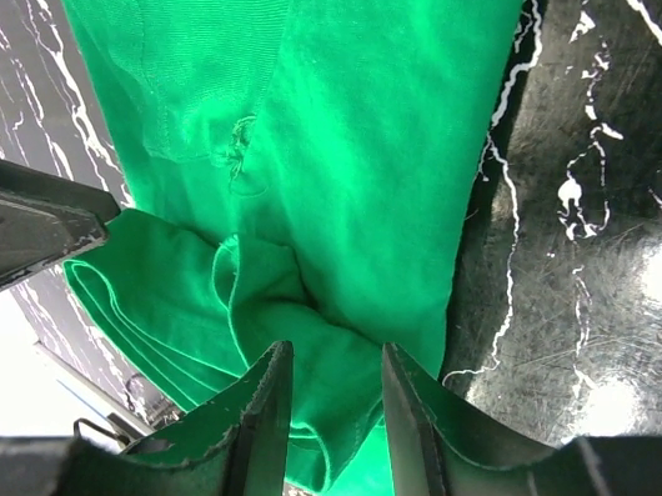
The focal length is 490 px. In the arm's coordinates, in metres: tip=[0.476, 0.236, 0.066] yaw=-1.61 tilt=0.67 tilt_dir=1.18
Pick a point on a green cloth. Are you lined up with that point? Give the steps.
Green cloth: at (296, 124)
Spot straight below the gripper: (394, 293)
Gap right in the picture: about -0.040 m
Gap up in the picture: about 0.052 m
Picture right, in the arm's axes = (cos(yaw), sin(yaw)) = (cos(-1.61), sin(-1.61)) = (-0.039, -0.999)
Picture up, in the arm's axes = (-sin(yaw), cos(yaw)) = (0.999, -0.039)
Move = gap right * picture right + gap up * picture up = -0.040 * (-0.039, -0.999) + 0.052 * (0.999, -0.039) = (0.054, 0.038) m
Goal = tip + move = (0.476, 0.236) + (0.054, 0.038) = (0.530, 0.274) m
Distance to move = sqrt(0.054^2 + 0.038^2) = 0.066 m
Lined up (within 0.02 m)? 0.066 >= 0.02, so no
